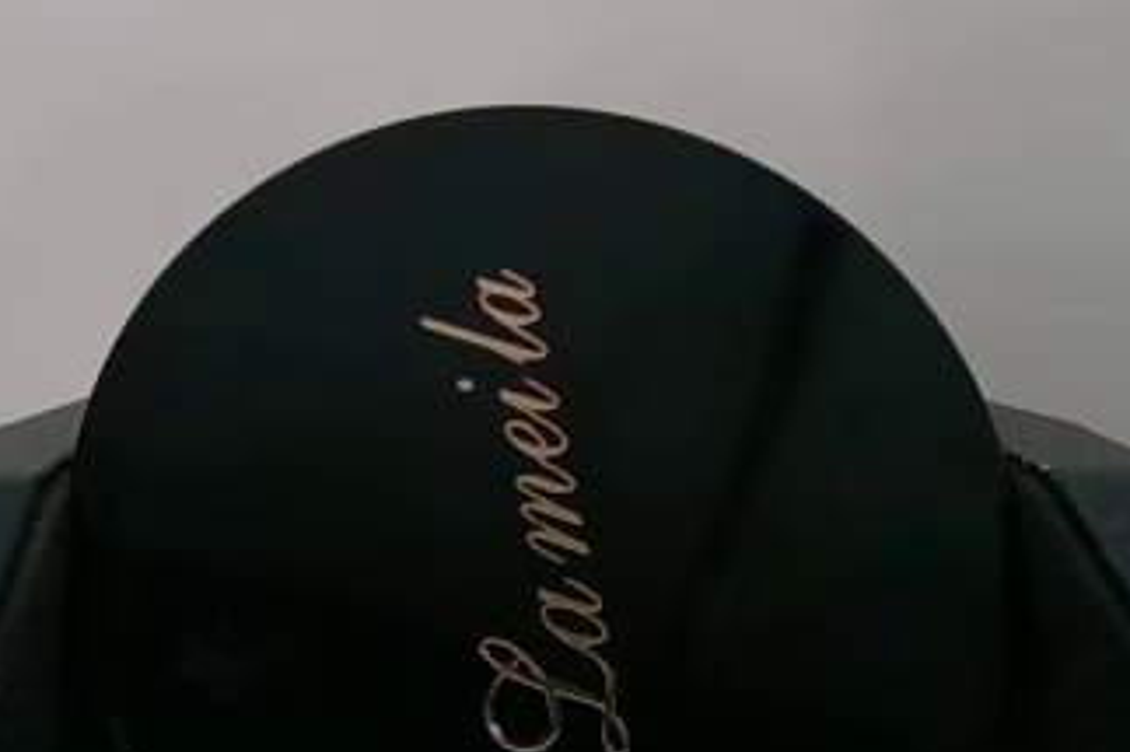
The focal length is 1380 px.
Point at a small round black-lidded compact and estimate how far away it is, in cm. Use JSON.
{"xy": [544, 491], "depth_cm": 7.4}
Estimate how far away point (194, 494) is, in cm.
7.4
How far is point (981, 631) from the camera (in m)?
0.07
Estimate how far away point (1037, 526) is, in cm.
7.2
